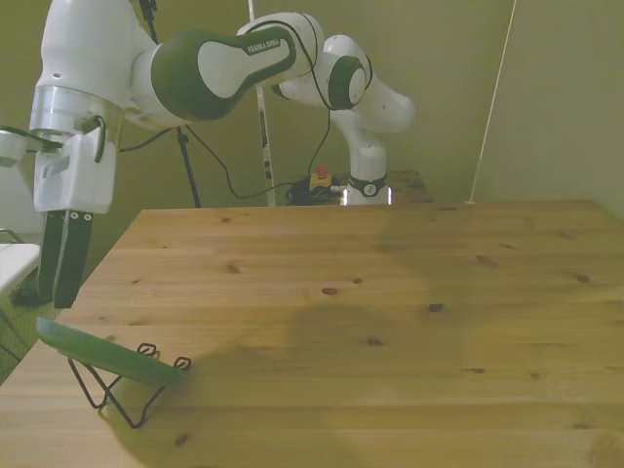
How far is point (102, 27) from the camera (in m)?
0.41
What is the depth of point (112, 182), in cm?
36.8
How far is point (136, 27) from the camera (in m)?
0.46
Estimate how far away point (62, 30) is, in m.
0.39
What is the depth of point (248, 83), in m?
0.48
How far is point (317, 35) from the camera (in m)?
0.69
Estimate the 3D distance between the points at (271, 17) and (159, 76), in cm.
28.0
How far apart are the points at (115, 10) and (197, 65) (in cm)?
11.4
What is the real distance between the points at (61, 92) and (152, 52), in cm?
10.7
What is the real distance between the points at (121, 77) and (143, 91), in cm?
2.6
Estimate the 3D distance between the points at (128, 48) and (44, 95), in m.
0.11
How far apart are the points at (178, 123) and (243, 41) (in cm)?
13.0
